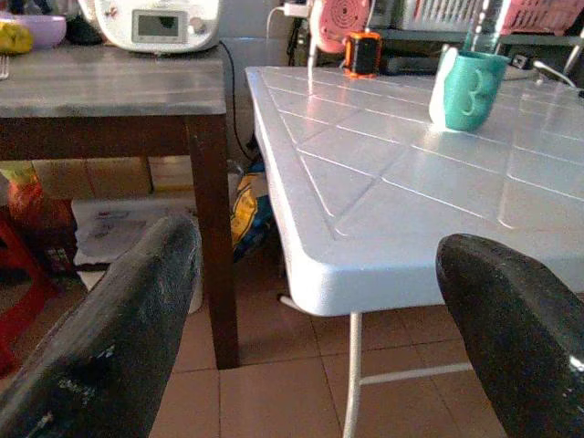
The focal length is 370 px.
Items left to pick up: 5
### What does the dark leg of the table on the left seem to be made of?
It seems to be made of wood.

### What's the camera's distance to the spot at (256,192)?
36.7 in

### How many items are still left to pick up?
There are 5 items left to pick up.

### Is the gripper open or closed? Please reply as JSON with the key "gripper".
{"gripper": "open"}

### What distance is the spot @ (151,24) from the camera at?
31.6 in

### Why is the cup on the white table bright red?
It's actually teal green, not red.

